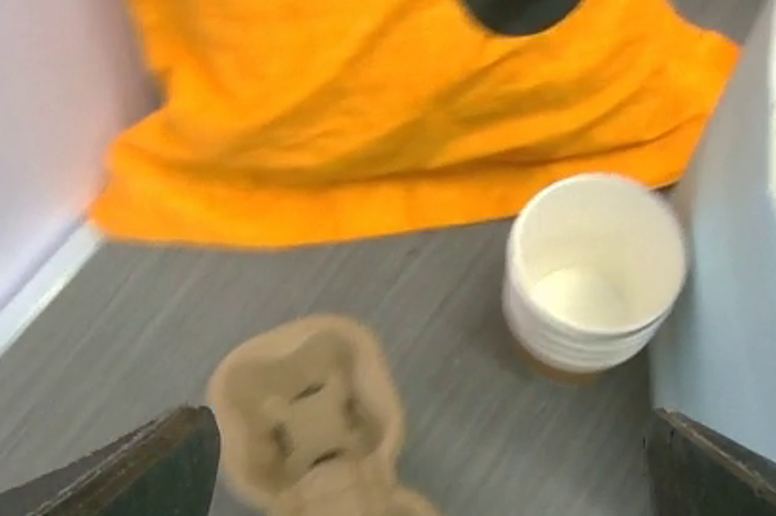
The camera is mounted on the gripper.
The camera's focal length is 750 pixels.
how wide would u say the paper cup is
Use cm. Number only. -> 8.8
